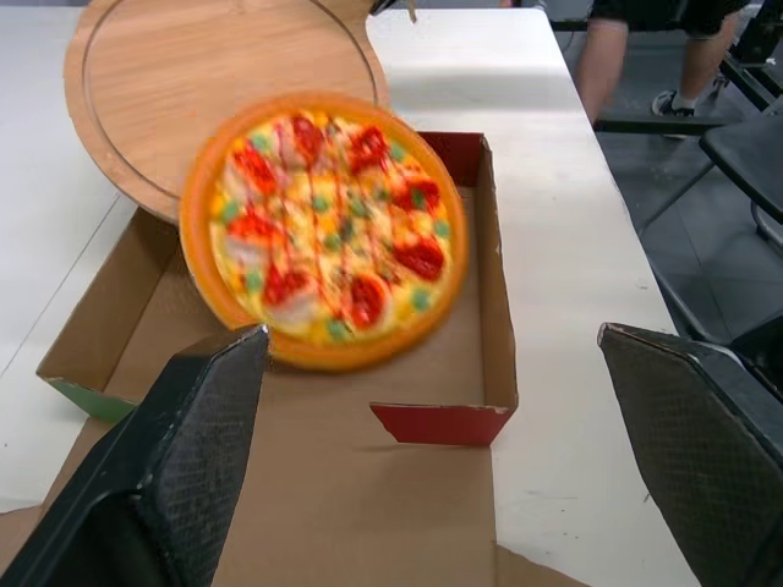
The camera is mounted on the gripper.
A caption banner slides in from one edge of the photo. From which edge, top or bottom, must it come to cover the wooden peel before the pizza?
Top.
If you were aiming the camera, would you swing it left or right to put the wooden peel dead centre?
Left.
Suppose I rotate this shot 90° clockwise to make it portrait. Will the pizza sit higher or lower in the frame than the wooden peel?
Lower.
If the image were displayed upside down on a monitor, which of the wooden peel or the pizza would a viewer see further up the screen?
The pizza.
